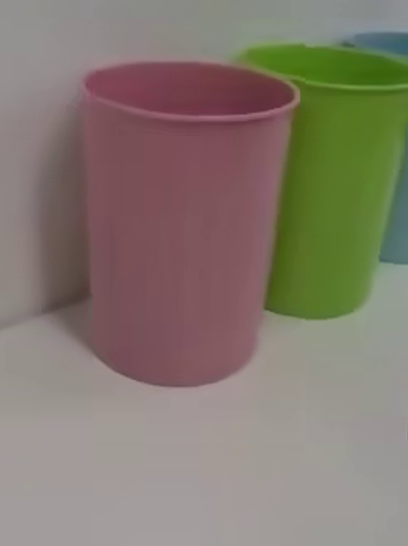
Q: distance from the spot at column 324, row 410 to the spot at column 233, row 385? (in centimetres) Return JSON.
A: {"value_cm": 7.3}
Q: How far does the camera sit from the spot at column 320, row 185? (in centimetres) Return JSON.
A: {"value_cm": 55.7}
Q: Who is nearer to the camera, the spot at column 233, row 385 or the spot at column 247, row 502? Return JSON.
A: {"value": "spot at column 247, row 502"}
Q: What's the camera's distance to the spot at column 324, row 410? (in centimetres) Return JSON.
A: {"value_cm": 50.5}
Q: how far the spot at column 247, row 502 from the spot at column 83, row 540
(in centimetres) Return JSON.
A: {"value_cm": 10.5}
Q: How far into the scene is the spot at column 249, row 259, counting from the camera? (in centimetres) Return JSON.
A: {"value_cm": 49.9}
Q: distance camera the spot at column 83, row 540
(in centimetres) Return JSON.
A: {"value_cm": 39.3}
